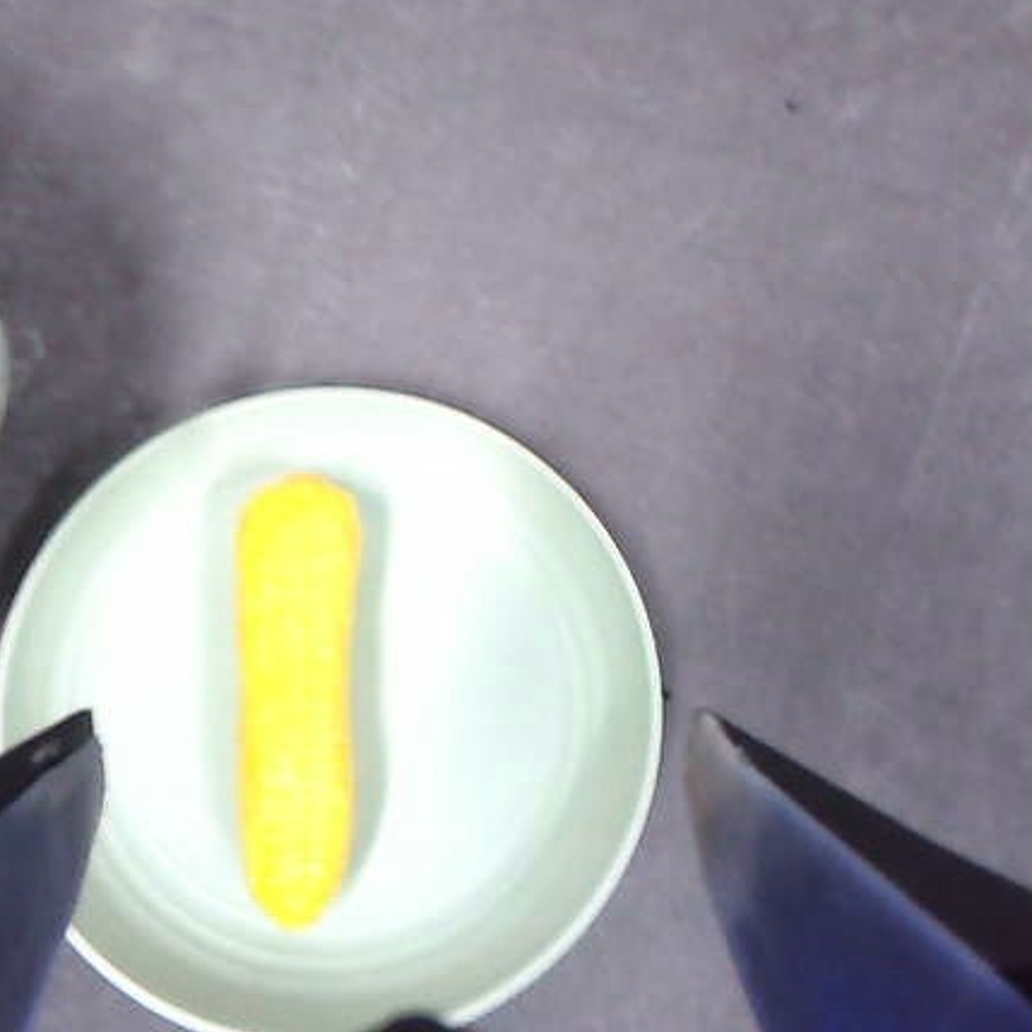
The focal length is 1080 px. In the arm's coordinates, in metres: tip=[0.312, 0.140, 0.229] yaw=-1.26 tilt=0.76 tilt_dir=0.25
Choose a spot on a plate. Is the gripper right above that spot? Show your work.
Plate: pixel (537, 679)
Going straight down, the gripper lands at: (350, 868)
Error right in the image ≈ 0.059 m
Error up in the image ≈ 0.061 m
Image right, in the arm's axes = (cos(yaw), sin(yaw)) = (cos(-1.26), sin(-1.26)) = (0.306, -0.952)
Image up, in the arm's axes = (-sin(yaw), cos(yaw)) = (0.952, 0.306)
Move = error right · image right + error up · image up = 0.059 · (0.306, -0.952) + 0.061 · (0.952, 0.306) = (0.076, -0.038) m
New position = tip + move = (0.312, 0.140) + (0.076, -0.038) = (0.388, 0.102) m
Distance to move = √(0.076² + (-0.038)²) = 0.085 m
Lined up (within 0.02 m)? 0.085 ≥ 0.02, so no
